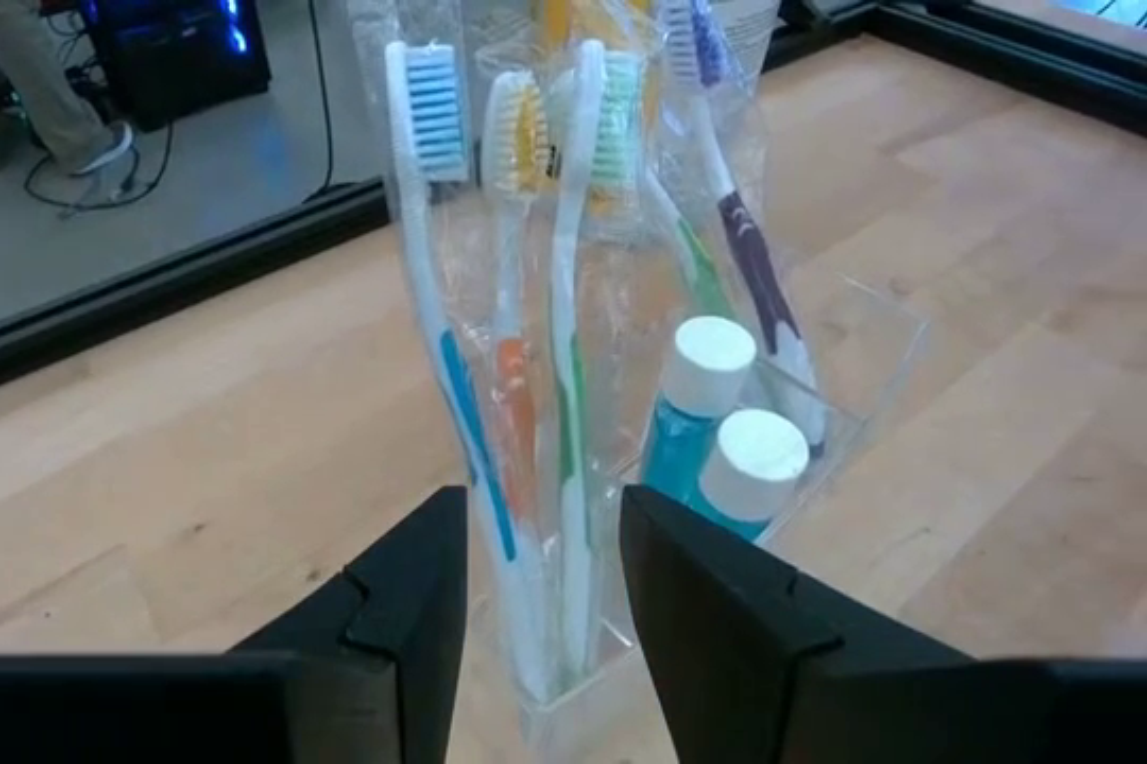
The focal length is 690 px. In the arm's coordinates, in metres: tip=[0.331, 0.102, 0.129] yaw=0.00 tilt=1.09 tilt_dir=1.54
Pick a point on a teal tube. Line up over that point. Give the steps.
Teal tube: pixel (725, 433)
Where the gripper would land: (491, 748)
Offset right in the picture ≈ 0.053 m
Offset up in the picture ≈ 0.048 m
Picture right, in the arm's axes = (cos(yaw), sin(yaw)) = (cos(0.00), sin(0.00)) = (1.000, 0.000)
Picture up, in the arm's axes = (-sin(yaw), cos(yaw)) = (0.000, 1.000)
Move = offset right × picture right + offset up × picture up = 0.053 × (1.000, 0.000) + 0.048 × (0.000, 1.000) = (0.053, 0.048) m
New position = tip + move = (0.331, 0.102) + (0.053, 0.048) = (0.384, 0.150) m
Distance to move = √(0.053² + 0.048²) = 0.072 m
Lined up to begin with (within 0.02 m)? 0.072 ≥ 0.02, so no
